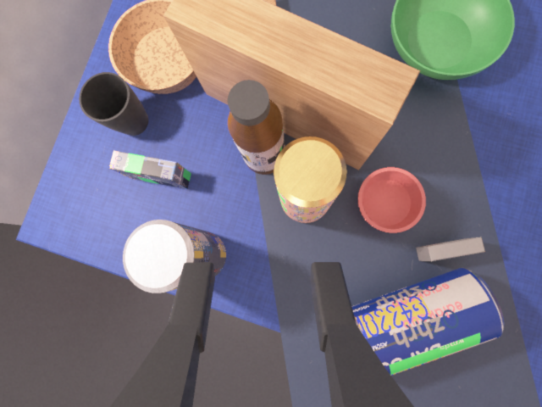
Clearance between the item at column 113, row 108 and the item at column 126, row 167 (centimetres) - 2.5 cm
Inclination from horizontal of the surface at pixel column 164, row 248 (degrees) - 0°
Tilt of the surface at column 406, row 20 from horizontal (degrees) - 36°
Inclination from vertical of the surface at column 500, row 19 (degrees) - 24°
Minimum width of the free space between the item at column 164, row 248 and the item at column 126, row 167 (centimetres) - 4.8 cm
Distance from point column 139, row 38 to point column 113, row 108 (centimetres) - 9.3 cm
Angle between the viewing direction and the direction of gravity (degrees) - 9°
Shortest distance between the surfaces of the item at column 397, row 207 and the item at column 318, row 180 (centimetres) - 2.6 cm
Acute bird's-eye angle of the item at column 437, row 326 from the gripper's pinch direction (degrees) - 19°
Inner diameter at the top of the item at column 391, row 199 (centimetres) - 5.9 cm
